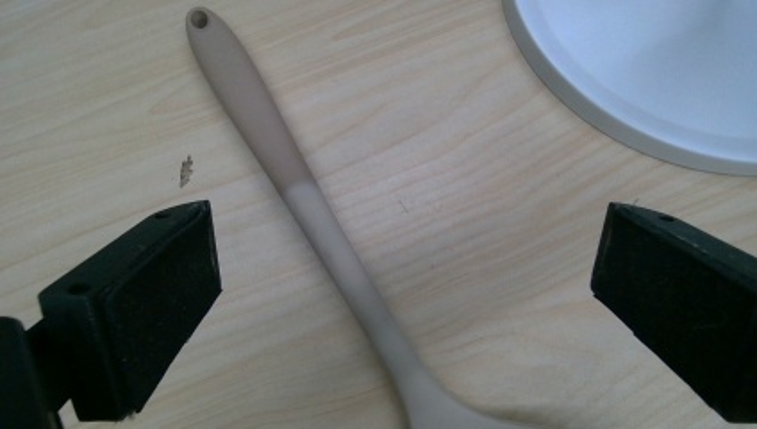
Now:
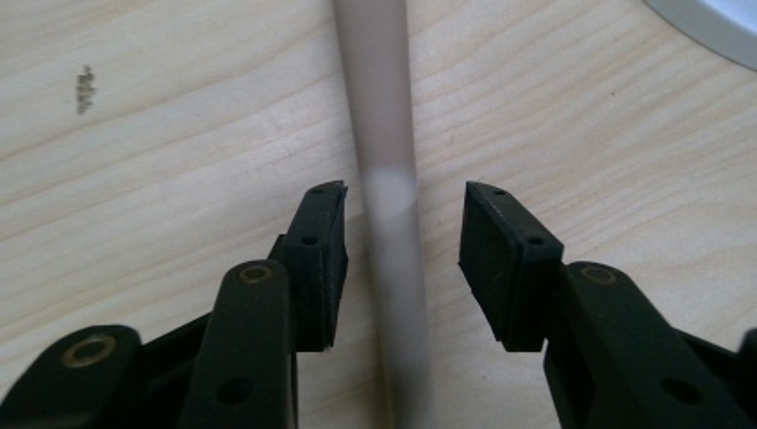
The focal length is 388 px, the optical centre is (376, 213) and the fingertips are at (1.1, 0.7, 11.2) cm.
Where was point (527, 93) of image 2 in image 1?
[495, 175]
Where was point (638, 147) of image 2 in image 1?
[579, 213]
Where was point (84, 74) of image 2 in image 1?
[186, 161]
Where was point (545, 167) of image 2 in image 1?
[510, 226]
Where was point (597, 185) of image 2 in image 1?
[549, 239]
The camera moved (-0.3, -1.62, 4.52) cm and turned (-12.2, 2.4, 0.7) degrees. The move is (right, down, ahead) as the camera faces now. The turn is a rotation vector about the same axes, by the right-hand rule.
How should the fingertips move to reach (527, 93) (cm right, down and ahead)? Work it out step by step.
Match in image 1: (495, 175)
Lens distortion: small
Corrected for the turn = (495, 175) rotated by (12.2, -2.4, -0.7) degrees = (481, 88)
Disparity in x = 481 - 527 = -46 px
Pixels from centre = 481 - 376 = 105 px
Depth = (focal length × move right - pixels from centre × move ahead) / disparity = (388 × (-0.3) - 105 × 4.52) / (-46) = (-116.4 - 474.6) / (-46) = -591 / (-46) = 12.8 cm
Right of the camera = (x - centre x) × depth / focal length = (527 - 376) × 12.8 / 388 = 5.0 cm
Down from the camera = (y - centre y) × depth / focal length = (93 - 213) × 12.8 / 388 = -4.0 cm
Offset = (right, down, depth) - fingertips = (5.0, -4.0, 12.8) - (1.1, 0.7, 11.2) = (3.9, -4.7, 1.6) cm
Between the fingers? no
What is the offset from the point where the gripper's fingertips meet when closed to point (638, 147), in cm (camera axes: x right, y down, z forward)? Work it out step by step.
Match in image 1: (579, 213)
Lens distortion: small
Corrected for the turn = (579, 213) rotated by (12.2, -2.4, -0.7) degrees = (563, 128)
Disparity in x = 563 - 638 = -75 px
Pixels from centre = 563 - 376 = 187 px
Depth = (focal length × move right - pixels from centre × move ahead) / disparity = (388 × (-0.3) - 187 × 4.52) / (-75) = (-116.4 - 845.24) / (-75) = -961.64 / (-75) = 12.8 cm
Right of the camera = (x - centre x) × depth / focal length = (638 - 376) × 12.8 / 388 = 8.6 cm
Down from the camera = (y - centre y) × depth / focal length = (147 - 213) × 12.8 / 388 = -2.2 cm
Offset = (right, down, depth) - fingertips = (8.6, -2.2, 12.8) - (1.1, 0.7, 11.2) = (7.5, -2.9, 1.6) cm
Between the fingers? no
